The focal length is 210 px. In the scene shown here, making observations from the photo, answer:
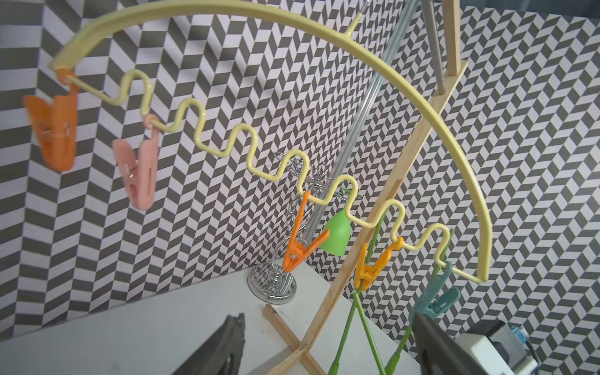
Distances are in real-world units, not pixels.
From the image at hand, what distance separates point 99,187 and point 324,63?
1.597 ft

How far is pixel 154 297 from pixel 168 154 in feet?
0.934

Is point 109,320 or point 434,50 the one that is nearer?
point 434,50

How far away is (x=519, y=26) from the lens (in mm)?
545

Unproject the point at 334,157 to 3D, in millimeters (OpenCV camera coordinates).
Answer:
(63, -143, 743)

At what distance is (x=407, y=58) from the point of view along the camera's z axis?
655 mm

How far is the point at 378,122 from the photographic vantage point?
2.301 feet

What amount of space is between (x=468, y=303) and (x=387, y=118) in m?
0.574

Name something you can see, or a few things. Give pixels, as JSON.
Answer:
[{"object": "yellow-orange peg", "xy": [367, 272]}, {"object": "orange peg", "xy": [55, 130]}, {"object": "pink peg", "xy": [139, 176]}, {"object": "blue-green peg", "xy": [434, 295]}]

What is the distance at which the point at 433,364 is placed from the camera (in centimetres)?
7.4

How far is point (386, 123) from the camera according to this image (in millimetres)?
691

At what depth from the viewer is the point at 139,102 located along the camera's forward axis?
11.57 inches

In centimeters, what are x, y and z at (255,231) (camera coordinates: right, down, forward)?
(-18.0, 8.3, 61.4)

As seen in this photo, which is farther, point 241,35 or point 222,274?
point 222,274

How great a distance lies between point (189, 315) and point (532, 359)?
1.740ft

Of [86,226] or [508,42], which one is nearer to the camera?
[86,226]

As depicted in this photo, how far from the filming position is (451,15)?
9.00 inches

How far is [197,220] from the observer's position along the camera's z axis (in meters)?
0.454
